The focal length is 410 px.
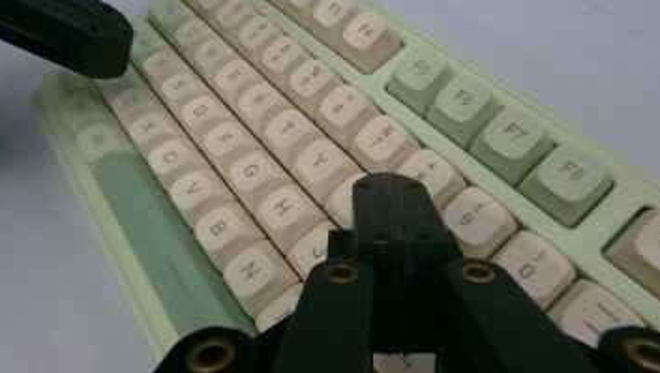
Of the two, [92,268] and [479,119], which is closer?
[479,119]

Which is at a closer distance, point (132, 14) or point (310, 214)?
point (310, 214)

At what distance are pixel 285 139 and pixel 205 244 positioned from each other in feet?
0.14

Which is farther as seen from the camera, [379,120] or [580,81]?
[580,81]

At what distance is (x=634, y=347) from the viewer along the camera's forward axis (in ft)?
0.17

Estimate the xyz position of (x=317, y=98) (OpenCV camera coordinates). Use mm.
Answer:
(-4, -31, 145)

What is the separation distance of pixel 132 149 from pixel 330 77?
8.2 cm

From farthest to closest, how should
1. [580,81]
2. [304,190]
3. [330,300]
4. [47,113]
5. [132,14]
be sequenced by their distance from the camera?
[132,14]
[47,113]
[580,81]
[304,190]
[330,300]

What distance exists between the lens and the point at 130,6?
258 mm

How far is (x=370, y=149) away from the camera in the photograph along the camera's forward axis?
129 millimetres

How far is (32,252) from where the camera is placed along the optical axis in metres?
0.18

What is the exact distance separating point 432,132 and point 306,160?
0.139 feet

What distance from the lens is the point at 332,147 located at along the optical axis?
13.4 centimetres

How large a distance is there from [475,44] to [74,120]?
0.18 m

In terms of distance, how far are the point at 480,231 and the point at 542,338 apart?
5.8 centimetres

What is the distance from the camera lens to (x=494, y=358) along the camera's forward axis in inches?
1.98

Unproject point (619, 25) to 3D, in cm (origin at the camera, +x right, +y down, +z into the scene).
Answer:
(13.0, -7.2, 17.4)

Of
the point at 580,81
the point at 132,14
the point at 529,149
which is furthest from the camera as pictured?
the point at 132,14

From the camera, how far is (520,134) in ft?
0.38

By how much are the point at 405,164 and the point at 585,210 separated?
0.05 metres

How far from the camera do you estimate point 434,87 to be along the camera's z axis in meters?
0.13

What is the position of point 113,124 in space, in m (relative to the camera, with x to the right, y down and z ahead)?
(-0.088, -0.025, 0.169)

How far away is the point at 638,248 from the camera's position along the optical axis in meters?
0.10
